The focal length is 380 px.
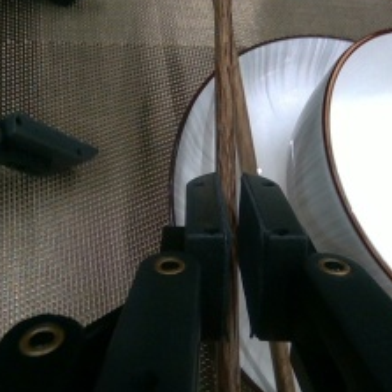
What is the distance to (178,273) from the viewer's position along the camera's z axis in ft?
0.236

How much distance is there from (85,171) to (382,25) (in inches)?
8.69

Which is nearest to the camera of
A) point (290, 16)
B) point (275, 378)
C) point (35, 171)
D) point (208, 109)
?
point (275, 378)

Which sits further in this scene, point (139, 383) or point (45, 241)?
point (45, 241)

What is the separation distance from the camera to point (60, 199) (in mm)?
161

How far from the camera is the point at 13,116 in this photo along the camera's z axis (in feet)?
0.401

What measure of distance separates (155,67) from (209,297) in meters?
0.147

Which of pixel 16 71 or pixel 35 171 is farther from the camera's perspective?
pixel 16 71

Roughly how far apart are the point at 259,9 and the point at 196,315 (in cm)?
21.6

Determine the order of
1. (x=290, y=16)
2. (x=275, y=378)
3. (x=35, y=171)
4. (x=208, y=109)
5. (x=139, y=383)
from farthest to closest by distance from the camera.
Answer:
(x=290, y=16)
(x=208, y=109)
(x=35, y=171)
(x=275, y=378)
(x=139, y=383)

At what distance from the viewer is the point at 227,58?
0.133m

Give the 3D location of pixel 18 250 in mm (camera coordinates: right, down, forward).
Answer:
(-70, 22, 149)

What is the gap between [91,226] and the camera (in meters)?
0.160

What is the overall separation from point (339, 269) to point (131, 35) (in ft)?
0.561

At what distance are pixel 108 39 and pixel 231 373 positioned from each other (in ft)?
0.557

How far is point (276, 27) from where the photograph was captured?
0.228 metres

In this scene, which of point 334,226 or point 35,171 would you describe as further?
point 35,171

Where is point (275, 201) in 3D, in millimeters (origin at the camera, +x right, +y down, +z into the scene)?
(19, 1, 94)

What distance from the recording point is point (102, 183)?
16.8 centimetres

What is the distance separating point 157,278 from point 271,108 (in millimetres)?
139

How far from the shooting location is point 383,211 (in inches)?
5.68

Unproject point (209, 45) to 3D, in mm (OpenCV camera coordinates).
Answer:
(8, -84, 210)

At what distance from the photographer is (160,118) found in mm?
186
